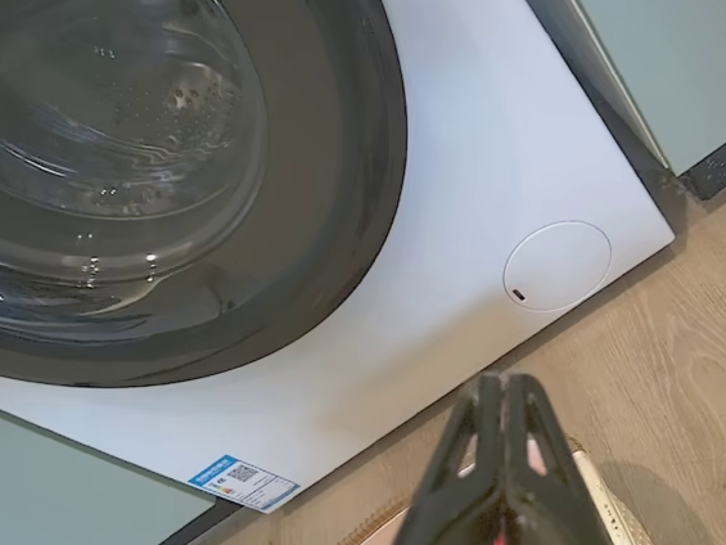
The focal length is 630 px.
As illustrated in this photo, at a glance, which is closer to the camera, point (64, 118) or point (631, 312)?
point (64, 118)

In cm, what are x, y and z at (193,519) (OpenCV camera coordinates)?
(-21.3, 31.8, 86.0)

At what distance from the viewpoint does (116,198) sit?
0.555 metres

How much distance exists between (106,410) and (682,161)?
0.613 metres

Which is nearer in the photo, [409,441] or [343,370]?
[343,370]

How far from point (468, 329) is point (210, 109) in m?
0.319

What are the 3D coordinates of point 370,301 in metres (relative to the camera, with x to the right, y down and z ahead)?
(0.008, 0.028, 0.614)

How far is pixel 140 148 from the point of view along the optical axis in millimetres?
528

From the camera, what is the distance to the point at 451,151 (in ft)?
1.713

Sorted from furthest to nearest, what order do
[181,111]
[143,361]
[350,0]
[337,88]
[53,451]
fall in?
[53,451], [143,361], [181,111], [337,88], [350,0]

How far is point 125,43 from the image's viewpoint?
1.558 ft

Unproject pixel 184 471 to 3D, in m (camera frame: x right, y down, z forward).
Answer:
(-0.196, 0.223, 0.757)

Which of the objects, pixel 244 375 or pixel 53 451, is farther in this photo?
pixel 53 451

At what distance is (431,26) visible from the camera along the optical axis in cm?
46.0

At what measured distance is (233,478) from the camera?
0.776m

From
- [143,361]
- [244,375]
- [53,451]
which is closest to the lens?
[143,361]

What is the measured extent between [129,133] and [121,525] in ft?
1.732

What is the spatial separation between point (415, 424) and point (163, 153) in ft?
1.373

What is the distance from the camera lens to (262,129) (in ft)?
1.635

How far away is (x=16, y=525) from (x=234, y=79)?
0.615 metres

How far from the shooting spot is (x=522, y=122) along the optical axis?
1.677ft

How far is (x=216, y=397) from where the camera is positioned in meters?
0.683

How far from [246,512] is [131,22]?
67.7cm
